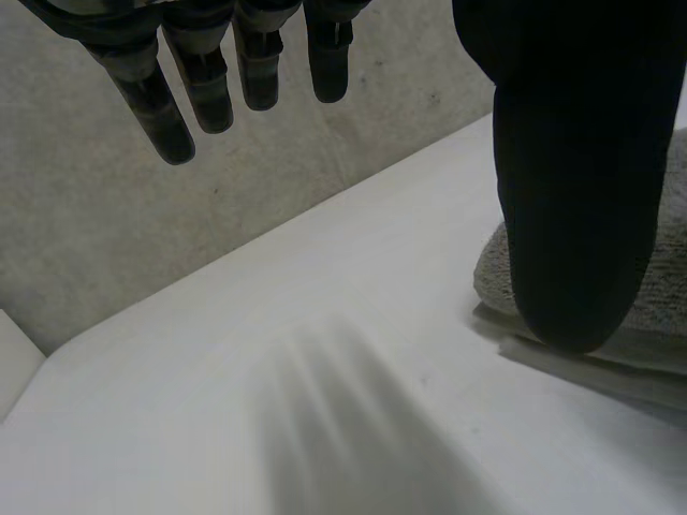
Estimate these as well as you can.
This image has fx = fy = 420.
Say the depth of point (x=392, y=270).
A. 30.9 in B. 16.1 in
B.
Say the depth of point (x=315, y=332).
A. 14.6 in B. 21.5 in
A.
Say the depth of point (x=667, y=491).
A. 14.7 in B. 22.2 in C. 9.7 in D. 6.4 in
D.
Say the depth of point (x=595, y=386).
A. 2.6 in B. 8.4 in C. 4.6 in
B.
